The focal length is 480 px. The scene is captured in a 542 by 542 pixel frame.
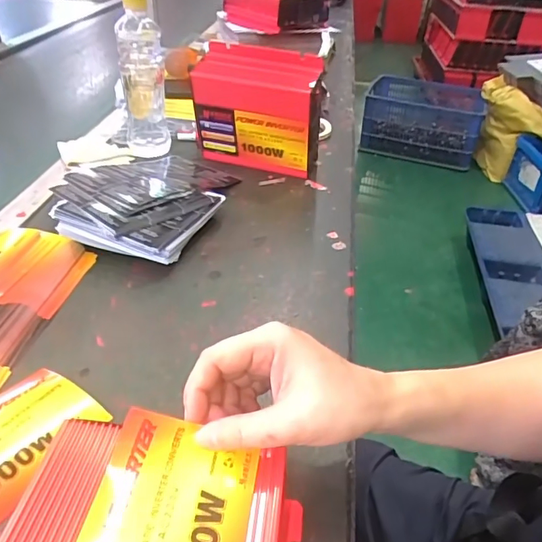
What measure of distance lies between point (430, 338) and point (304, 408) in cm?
128.2

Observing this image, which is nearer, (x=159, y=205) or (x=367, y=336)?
(x=159, y=205)

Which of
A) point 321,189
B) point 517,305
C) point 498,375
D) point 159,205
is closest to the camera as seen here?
point 498,375

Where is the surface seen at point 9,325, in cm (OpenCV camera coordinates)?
(-22.9, 4.7, 42.5)

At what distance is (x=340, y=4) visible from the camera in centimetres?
161.9

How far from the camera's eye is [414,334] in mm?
1465

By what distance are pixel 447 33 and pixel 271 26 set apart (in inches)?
76.86

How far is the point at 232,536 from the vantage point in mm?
250

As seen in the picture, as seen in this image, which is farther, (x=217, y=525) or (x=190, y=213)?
(x=190, y=213)

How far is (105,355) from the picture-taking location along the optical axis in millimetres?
423

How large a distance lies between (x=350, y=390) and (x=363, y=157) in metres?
2.081

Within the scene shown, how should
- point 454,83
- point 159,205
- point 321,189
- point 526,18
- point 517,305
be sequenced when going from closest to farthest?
point 159,205
point 321,189
point 517,305
point 526,18
point 454,83

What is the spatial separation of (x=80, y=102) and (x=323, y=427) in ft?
2.789

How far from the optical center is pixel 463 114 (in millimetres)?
2185

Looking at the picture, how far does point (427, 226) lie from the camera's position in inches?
74.00

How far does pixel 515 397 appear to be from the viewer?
1.076 feet

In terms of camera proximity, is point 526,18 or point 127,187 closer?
point 127,187

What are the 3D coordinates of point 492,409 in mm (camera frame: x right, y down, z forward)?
(148, 93, 320)

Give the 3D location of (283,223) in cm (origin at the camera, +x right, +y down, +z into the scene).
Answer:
(1.6, -5.9, 59.9)

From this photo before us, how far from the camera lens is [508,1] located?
2.117 m

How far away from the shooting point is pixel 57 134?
3.043ft

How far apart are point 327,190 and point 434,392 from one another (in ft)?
1.353

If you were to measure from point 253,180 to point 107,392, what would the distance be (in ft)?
1.261
